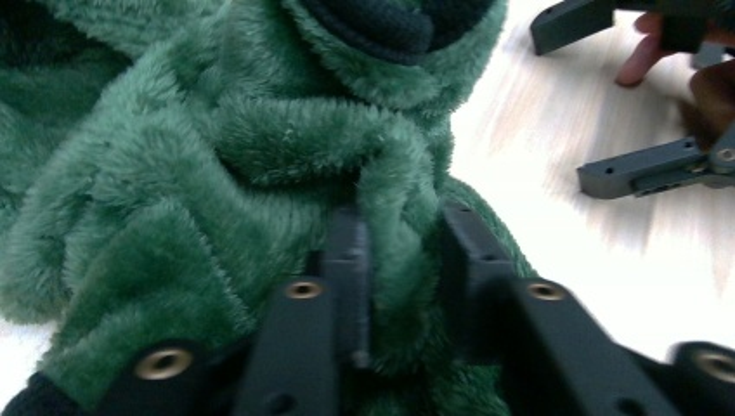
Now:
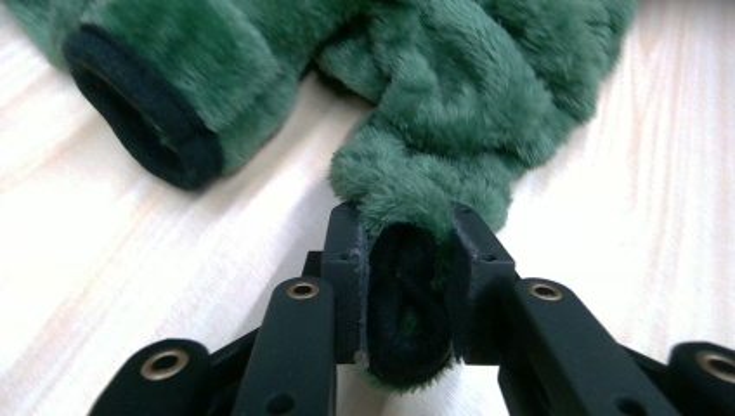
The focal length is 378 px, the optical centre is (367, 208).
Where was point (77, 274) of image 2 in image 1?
out of view
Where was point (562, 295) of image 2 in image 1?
on the gripper
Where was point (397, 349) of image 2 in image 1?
moved
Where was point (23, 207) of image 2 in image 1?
out of view
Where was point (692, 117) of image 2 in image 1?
out of view
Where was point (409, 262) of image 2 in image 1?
moved
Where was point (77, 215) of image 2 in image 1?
out of view
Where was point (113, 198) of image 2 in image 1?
out of view
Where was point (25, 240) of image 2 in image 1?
out of view
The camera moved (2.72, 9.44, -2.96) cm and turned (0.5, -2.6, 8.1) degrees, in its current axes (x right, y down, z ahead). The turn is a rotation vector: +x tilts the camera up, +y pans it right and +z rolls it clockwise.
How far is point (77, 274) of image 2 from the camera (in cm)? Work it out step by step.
Match in image 1: out of view, so can't triangulate
Depth by eye ≈ 10.8 cm
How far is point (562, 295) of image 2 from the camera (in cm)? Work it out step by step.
Match in image 1: it moves with the camera, so can't triangulate
Depth by eye ≈ 6.8 cm
